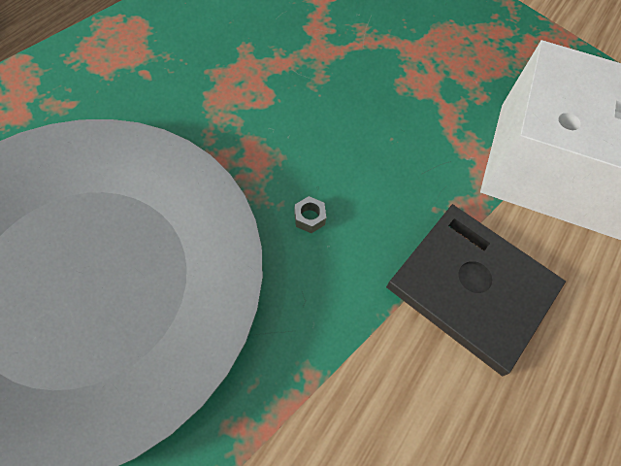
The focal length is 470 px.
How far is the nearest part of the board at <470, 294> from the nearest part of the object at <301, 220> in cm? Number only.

5.6

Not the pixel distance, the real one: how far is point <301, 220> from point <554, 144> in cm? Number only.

15.4

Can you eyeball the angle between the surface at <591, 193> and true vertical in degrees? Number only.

0

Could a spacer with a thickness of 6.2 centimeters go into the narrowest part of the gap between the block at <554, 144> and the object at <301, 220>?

yes

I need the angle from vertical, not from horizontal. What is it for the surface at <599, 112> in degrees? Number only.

90

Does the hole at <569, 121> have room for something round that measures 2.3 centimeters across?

no

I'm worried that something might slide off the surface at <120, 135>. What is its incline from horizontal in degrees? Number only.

23

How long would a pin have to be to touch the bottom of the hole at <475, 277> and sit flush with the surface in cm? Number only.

0.3

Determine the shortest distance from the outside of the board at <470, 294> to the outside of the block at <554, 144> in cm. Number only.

2.8

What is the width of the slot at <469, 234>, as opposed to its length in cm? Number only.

0.8

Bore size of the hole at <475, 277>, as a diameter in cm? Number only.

2.1

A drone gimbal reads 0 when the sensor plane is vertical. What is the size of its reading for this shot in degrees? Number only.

63

